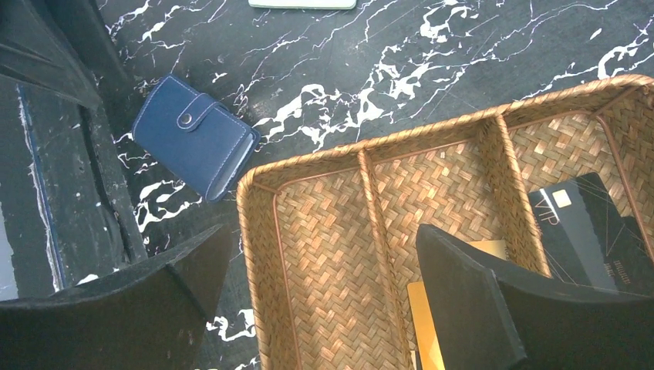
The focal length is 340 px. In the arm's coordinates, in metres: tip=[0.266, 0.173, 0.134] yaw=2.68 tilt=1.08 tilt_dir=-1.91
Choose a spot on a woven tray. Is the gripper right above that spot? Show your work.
Woven tray: pixel (255, 209)
Going straight down, the gripper lands at: (351, 239)
Error right in the picture ~ -0.064 m
Error up in the picture ~ 0.021 m
Picture right, in the arm's axes = (cos(yaw), sin(yaw)) = (cos(2.68), sin(2.68)) = (-0.895, 0.445)
Picture up, in the arm's axes = (-sin(yaw), cos(yaw)) = (-0.445, -0.895)
Move = error right * picture right + error up * picture up = -0.064 * (-0.895, 0.445) + 0.021 * (-0.445, -0.895) = (0.048, -0.047) m
Goal = tip + move = (0.266, 0.173) + (0.048, -0.047) = (0.314, 0.126) m
Length of the move = sqrt(0.048**2 + (-0.047)**2) = 0.067 m
Lined up (within 0.02 m)? 0.067 >= 0.02, so no
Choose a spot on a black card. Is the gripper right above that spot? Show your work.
Black card: pixel (587, 223)
Going straight down, the gripper lands at: (351, 239)
Error right in the picture ~ 0.160 m
Error up in the picture ~ 0.005 m
Picture right, in the arm's axes = (cos(yaw), sin(yaw)) = (cos(2.68), sin(2.68)) = (-0.895, 0.445)
Picture up, in the arm's axes = (-sin(yaw), cos(yaw)) = (-0.445, -0.895)
Move = error right * picture right + error up * picture up = 0.160 * (-0.895, 0.445) + 0.005 * (-0.445, -0.895) = (-0.145, 0.067) m
Goal = tip + move = (0.266, 0.173) + (-0.145, 0.067) = (0.121, 0.240) m
Length of the move = sqrt((-0.145)**2 + 0.067**2) = 0.160 m
Lined up (within 0.02 m)? 0.160 >= 0.02, so no
